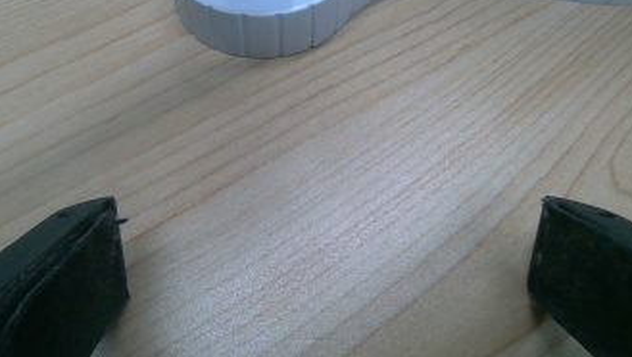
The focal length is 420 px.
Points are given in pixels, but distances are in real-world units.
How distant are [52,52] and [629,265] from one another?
5.86 inches

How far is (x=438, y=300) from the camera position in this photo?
95 millimetres

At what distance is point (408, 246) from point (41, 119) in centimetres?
10.4

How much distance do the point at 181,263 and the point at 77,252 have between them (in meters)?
0.032

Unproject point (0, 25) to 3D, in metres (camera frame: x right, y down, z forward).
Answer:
(-0.101, -0.049, 0.125)

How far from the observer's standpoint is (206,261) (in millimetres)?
95

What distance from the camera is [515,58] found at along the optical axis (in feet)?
0.435

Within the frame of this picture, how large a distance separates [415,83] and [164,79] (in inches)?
2.90

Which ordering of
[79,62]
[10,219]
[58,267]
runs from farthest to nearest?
[79,62] → [10,219] → [58,267]

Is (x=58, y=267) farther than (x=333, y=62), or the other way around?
(x=333, y=62)

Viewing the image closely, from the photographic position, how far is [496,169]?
11.3 centimetres

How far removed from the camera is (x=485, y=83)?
127mm

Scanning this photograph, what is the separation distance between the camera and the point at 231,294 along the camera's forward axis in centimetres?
9.2

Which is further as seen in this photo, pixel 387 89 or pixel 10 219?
pixel 387 89

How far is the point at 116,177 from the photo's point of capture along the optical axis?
103mm

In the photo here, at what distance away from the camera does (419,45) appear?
0.435 ft

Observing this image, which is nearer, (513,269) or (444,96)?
(513,269)

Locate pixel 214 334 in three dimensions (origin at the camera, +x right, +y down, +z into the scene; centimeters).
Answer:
(-2.2, 3.4, 8.8)

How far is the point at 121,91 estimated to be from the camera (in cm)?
11.6

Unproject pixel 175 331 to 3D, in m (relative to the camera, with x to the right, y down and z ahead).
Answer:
(-0.031, 0.033, 0.087)

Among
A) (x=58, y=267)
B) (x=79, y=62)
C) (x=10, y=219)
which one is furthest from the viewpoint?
(x=79, y=62)

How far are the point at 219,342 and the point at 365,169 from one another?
5.5 cm

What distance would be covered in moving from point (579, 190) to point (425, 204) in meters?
0.040
